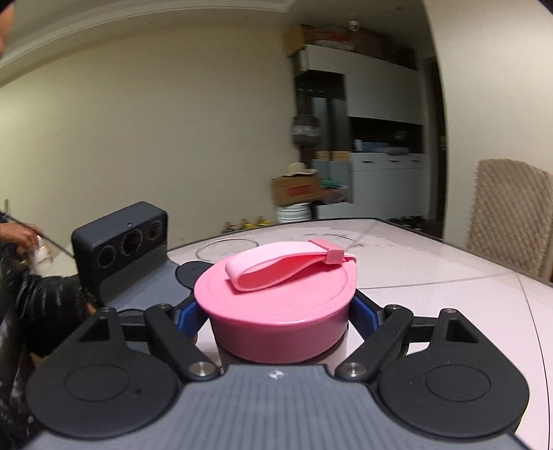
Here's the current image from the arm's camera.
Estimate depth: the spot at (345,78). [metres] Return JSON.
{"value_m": 2.05}
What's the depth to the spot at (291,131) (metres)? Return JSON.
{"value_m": 2.34}
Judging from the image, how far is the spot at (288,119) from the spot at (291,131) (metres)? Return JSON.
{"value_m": 0.12}
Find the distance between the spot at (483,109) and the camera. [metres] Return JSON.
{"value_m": 0.84}
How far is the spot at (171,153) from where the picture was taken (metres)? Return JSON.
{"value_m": 2.02}
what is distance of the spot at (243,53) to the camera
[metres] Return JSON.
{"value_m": 1.98}
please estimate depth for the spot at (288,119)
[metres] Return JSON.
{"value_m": 2.31}
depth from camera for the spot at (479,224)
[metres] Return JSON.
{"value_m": 0.89}
